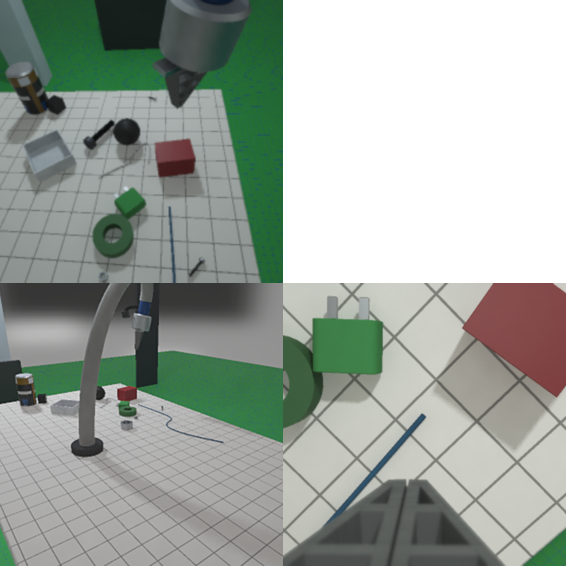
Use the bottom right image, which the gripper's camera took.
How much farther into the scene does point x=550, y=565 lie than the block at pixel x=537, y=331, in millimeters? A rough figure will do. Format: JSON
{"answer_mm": 745}

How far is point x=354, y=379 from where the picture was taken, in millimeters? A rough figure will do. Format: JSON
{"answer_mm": 339}

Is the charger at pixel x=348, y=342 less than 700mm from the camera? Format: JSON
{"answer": true}

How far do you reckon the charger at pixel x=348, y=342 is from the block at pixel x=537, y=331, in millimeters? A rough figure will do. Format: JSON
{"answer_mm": 123}

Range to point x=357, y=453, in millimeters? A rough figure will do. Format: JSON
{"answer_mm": 348}

